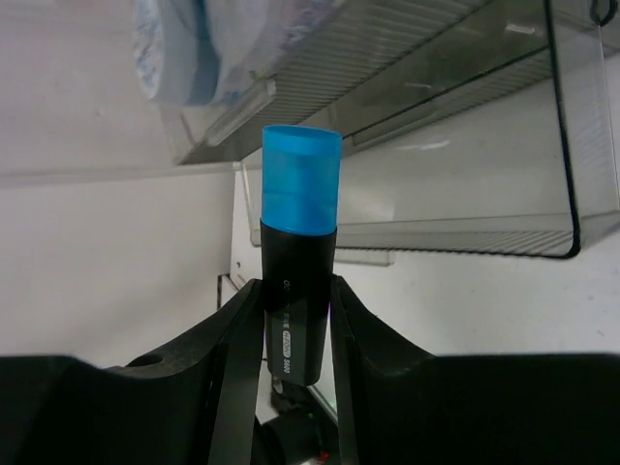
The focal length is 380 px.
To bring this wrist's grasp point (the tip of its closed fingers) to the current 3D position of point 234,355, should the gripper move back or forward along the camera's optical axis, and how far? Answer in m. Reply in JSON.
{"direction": "back", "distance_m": 0.066}

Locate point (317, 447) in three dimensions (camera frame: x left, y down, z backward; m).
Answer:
(-0.006, 0.254, -0.456)

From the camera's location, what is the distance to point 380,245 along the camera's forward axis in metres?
0.341

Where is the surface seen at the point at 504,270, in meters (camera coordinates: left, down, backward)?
(-0.127, 0.023, -0.252)

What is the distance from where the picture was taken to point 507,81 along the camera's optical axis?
21.5 cm

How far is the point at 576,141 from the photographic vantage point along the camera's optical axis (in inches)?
8.09

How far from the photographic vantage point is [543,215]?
226 millimetres

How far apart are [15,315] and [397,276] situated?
0.508 metres

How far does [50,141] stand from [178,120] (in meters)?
0.297

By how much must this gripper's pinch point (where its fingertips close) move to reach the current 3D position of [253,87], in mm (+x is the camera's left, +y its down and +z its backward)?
(20, -82, -14)

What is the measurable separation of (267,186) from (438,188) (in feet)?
0.632

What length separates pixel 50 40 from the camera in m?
0.411

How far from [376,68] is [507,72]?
8.3 cm

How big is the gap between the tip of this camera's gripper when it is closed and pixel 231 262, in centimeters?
50.7

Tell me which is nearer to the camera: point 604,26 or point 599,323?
point 604,26

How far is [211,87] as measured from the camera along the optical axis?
215mm

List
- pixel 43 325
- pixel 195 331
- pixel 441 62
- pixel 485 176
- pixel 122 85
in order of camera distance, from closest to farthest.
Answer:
1. pixel 195 331
2. pixel 441 62
3. pixel 485 176
4. pixel 122 85
5. pixel 43 325

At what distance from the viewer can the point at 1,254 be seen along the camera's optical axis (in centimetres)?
46.9

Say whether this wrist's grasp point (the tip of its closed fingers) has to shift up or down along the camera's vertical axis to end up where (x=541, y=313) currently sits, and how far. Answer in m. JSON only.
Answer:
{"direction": "down", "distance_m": 0.029}

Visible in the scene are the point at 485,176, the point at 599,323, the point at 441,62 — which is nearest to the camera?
the point at 441,62

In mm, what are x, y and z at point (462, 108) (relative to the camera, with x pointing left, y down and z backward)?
(-99, -84, -250)

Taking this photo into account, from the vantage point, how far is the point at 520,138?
0.229m

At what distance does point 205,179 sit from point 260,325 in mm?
501

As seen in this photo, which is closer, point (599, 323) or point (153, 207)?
point (599, 323)

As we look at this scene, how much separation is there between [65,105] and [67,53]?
5.6cm

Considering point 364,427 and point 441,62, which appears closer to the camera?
point 364,427

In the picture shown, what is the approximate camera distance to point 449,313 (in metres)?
0.293
